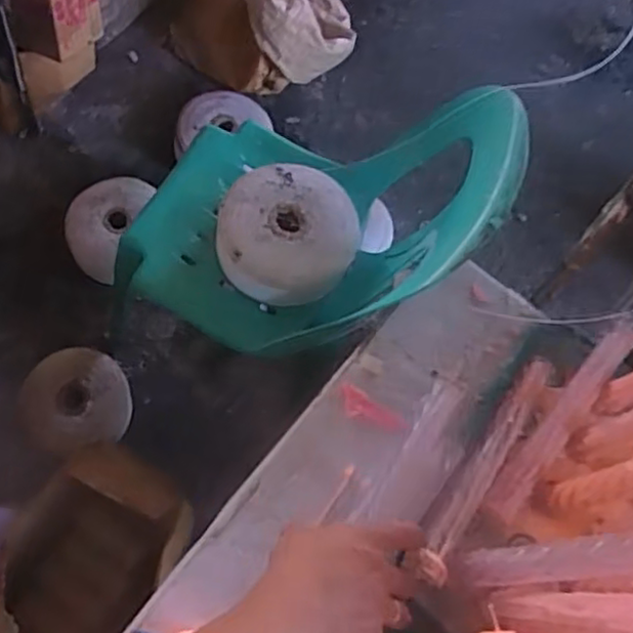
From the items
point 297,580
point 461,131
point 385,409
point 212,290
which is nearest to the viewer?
point 297,580

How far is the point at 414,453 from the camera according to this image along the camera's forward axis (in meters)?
0.69

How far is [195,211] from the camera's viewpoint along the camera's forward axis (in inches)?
44.35

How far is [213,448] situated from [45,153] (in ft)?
2.58

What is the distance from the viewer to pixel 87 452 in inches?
40.86

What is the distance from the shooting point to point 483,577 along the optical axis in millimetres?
658

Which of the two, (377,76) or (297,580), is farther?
(377,76)

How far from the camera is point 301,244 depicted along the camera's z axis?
1.05 meters

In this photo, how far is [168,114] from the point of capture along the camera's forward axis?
1.61m

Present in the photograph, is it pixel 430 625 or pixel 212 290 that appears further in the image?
pixel 212 290

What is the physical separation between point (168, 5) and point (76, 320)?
87.1cm

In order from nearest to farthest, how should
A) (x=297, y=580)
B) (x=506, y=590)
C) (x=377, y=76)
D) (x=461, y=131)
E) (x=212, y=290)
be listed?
(x=297, y=580), (x=506, y=590), (x=461, y=131), (x=212, y=290), (x=377, y=76)

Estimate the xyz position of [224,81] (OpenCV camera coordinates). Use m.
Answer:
(-0.236, -0.595, 1.658)

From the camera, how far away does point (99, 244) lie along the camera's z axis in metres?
1.41

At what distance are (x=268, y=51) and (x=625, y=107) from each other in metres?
0.92

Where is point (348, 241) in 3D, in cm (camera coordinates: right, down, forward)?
(4.1, -12.0, 105.4)

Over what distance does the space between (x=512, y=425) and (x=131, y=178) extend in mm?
1057

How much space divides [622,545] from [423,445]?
0.573ft

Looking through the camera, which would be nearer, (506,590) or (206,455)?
(506,590)

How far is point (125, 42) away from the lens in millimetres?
1659

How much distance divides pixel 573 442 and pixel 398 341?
0.19 metres

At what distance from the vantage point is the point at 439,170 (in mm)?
1661

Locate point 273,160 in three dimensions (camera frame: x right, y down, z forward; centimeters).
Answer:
(-7.8, -26.9, 114.5)
